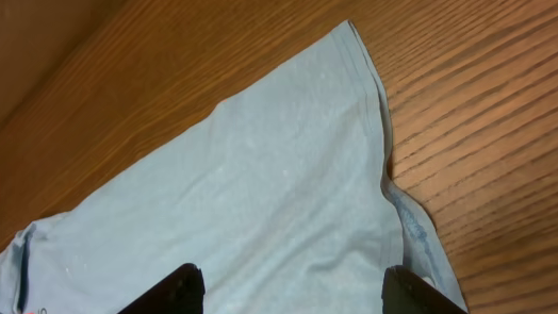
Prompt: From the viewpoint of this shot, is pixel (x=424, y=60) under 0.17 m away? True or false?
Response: False.

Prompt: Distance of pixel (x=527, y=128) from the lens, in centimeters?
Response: It's roughly 20 cm from the lens.

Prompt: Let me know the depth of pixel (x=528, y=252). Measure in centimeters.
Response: The depth is 19 cm.

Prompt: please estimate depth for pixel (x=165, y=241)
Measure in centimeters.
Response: Roughly 32 cm.

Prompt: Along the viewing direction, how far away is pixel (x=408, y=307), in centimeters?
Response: Around 7 cm.

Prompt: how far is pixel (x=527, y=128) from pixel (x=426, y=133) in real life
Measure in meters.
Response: 0.06 m or so.

